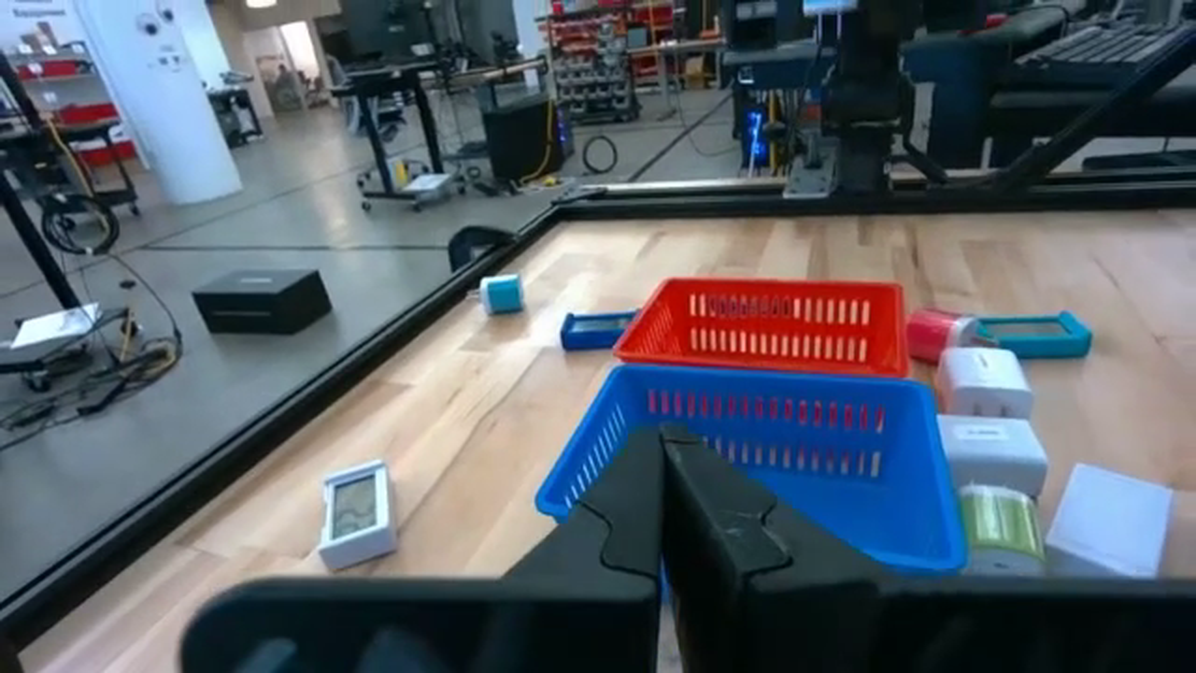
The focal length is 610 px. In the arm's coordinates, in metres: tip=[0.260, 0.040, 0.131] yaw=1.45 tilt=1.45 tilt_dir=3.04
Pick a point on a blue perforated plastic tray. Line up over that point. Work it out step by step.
Blue perforated plastic tray: pixel (832, 436)
Going straight down, the gripper lands: below the image
Offset right in the image ≈ 0.088 m
Offset up in the image ≈ 0.159 m
Image right, in the arm's axes = (cos(yaw), sin(yaw)) = (cos(1.45), sin(1.45)) = (0.121, 0.993)
Image up, in the arm's axes = (-sin(yaw), cos(yaw)) = (-0.993, 0.121)
Move = offset right · image right + offset up · image up = 0.088 · (0.121, 0.993) + 0.159 · (-0.993, 0.121) = (-0.147, 0.107) m
New position = tip + move = (0.260, 0.040) + (-0.147, 0.107) = (0.113, 0.147) m
Distance to move = √((-0.147)² + 0.107²) = 0.182 m
Lined up before the move (within 0.02 m)? 0.182 ≥ 0.02, so no
